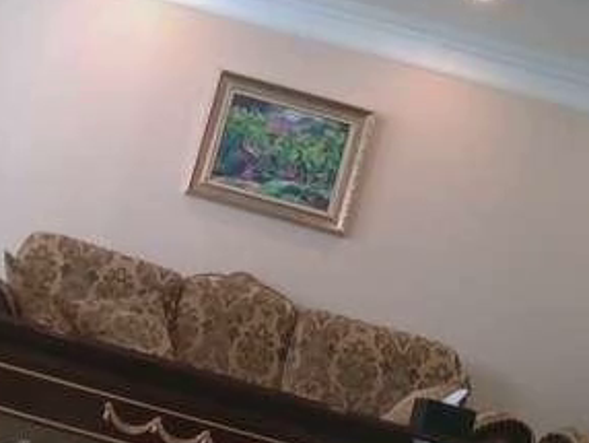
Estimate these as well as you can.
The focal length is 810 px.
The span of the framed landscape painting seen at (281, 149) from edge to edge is 76 centimetres.
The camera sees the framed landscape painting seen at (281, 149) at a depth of 394 centimetres.
